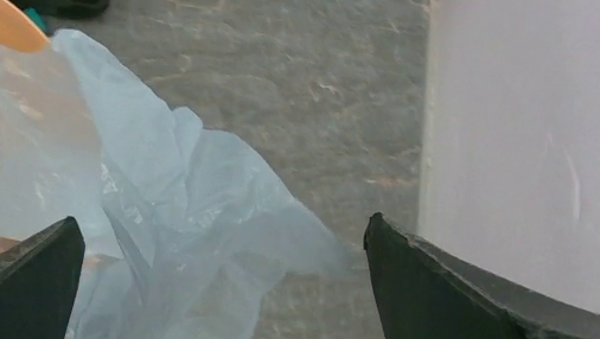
how much farther is the spot at pixel column 280, row 172 compared to the spot at pixel column 471, row 296
Tell me briefly.
Answer: Around 46.5cm, I think.
Where along the depth axis is the spot at pixel column 257, row 30, counting from the camera? Answer in a sentence.
Answer: Its depth is about 59.0cm.
Tell me how far into the scene the spot at pixel column 366, row 144 sits, measured from the camera. Tell me briefly.
Answer: Roughly 61.8cm from the viewpoint.
